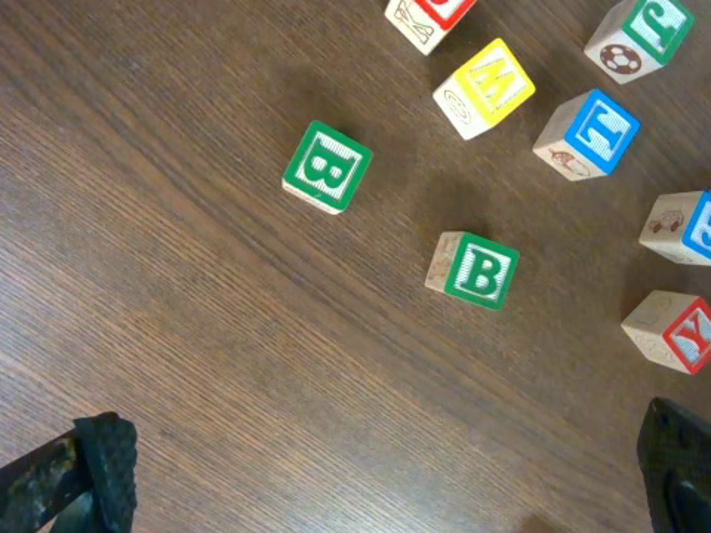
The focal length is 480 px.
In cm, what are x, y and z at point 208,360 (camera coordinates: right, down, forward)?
(-7.1, 4.5, 23.4)

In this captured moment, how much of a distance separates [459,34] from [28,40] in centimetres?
20.0

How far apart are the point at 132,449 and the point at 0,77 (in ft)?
0.663

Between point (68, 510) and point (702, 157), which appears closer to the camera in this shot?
point (68, 510)

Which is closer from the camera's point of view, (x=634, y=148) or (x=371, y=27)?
(x=371, y=27)

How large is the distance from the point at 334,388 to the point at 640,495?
193mm

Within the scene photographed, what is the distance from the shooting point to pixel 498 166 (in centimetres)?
24.9

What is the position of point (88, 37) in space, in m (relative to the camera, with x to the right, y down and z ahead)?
(-0.120, -0.103, 0.219)

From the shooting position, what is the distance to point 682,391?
0.272 meters

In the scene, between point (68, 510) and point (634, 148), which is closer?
point (68, 510)

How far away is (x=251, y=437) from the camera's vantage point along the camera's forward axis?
0.239 metres

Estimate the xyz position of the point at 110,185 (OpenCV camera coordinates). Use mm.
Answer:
(-112, -37, 223)

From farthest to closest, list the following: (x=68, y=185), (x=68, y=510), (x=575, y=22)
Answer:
1. (x=575, y=22)
2. (x=68, y=185)
3. (x=68, y=510)

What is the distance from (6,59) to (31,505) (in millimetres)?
219

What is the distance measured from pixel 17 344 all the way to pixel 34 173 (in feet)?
0.254

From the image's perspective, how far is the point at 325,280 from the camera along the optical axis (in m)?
0.239

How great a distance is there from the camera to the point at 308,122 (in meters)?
0.234

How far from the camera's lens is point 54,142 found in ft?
0.719

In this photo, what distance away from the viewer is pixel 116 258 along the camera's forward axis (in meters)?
0.225

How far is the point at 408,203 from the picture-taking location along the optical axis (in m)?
0.243

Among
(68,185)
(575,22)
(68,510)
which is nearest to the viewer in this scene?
(68,510)

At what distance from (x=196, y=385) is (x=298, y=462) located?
0.064 m

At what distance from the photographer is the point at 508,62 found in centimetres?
21.4
